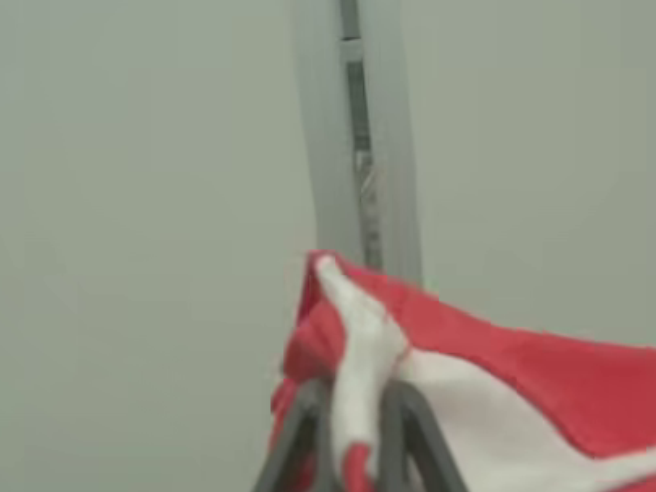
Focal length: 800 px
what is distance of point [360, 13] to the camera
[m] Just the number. 0.632
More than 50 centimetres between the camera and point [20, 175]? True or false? True.
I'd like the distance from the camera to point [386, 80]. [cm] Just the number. 63.1
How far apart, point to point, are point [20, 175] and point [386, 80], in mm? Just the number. 332
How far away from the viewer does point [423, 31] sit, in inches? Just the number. 24.5
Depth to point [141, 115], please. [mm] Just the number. 680
